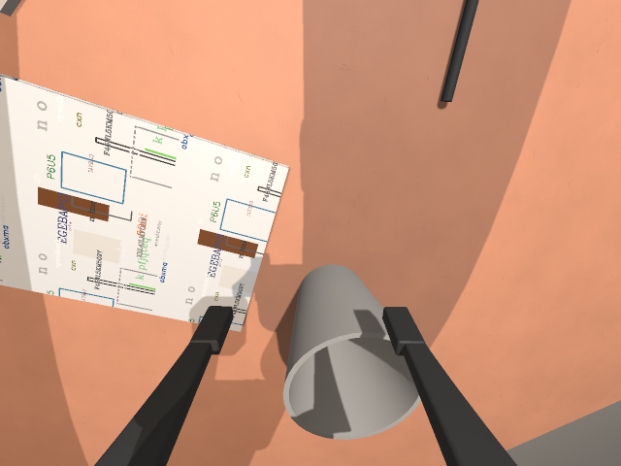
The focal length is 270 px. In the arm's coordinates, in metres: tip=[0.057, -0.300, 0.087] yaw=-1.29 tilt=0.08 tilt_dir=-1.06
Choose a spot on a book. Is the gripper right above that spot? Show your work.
Book: at (127, 208)
Where the gripper would land: (298, 233)
Error right in the picture ≈ -0.112 m
Error up in the picture ≈ 0.025 m
Picture right, in the arm's axes = (cos(yaw), sin(yaw)) = (cos(-1.29), sin(-1.29)) = (0.277, -0.961)
Picture up, in the arm's axes = (-sin(yaw), cos(yaw)) = (0.961, 0.277)
Move = error right * picture right + error up * picture up = -0.112 * (0.277, -0.961) + 0.025 * (0.961, 0.277) = (-0.007, 0.115) m
Goal = tip + move = (0.057, -0.300) + (-0.007, 0.115) = (0.050, -0.185) m
Length of the move = sqrt((-0.007)^2 + 0.115^2) = 0.115 m
Lined up (within 0.02 m)? 0.115 >= 0.02, so no
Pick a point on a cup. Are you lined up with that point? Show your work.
Cup: at (345, 370)
Where the gripper would land: (298, 233)
Error right in the picture ≈ 0.031 m
Error up in the picture ≈ -0.084 m
Picture right, in the arm's axes = (cos(yaw), sin(yaw)) = (cos(-1.29), sin(-1.29)) = (0.277, -0.961)
Picture up, in the arm's axes = (-sin(yaw), cos(yaw)) = (0.961, 0.277)
Move = error right * picture right + error up * picture up = 0.031 * (0.277, -0.961) + (-0.084) * (0.961, 0.277) = (-0.072, -0.053) m
Goal = tip + move = (0.057, -0.300) + (-0.072, -0.053) = (-0.015, -0.353) m
Length of the move = sqrt((-0.072)^2 + (-0.053)^2) = 0.089 m
Lined up (within 0.02 m)? 0.089 >= 0.02, so no
